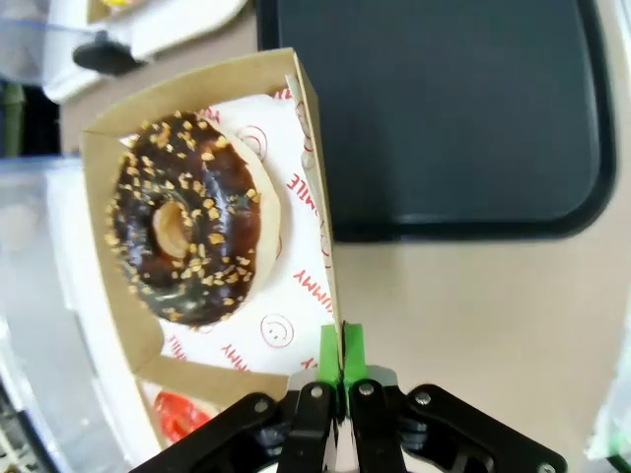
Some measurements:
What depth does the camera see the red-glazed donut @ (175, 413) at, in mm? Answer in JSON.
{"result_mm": 339}
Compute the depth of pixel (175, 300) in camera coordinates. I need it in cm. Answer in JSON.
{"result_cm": 13.7}
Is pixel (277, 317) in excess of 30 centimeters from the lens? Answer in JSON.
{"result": false}
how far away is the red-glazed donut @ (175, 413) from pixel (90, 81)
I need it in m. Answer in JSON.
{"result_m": 0.374}
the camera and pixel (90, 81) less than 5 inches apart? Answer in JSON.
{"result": false}
